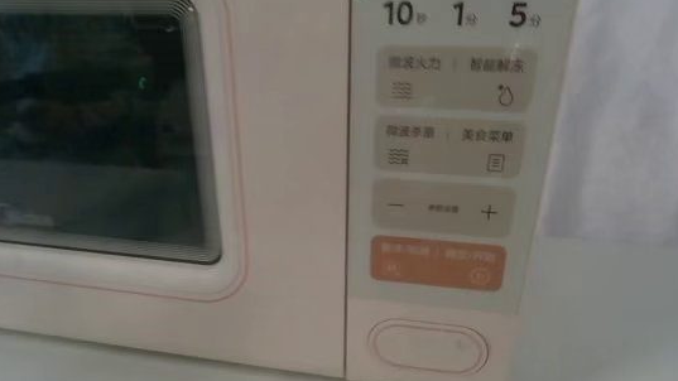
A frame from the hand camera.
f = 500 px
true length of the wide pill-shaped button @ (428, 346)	57 mm
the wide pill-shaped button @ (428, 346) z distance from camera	241 mm
